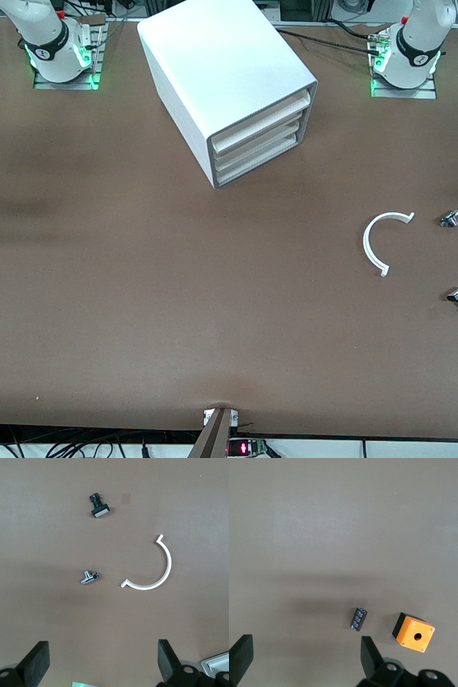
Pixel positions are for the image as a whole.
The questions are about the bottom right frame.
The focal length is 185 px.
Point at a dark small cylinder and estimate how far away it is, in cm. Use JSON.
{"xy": [358, 619], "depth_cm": 52.6}
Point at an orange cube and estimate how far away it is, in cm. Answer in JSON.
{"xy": [413, 631], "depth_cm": 49.7}
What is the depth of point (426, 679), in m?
0.093
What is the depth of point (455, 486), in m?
0.498
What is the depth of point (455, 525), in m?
0.514
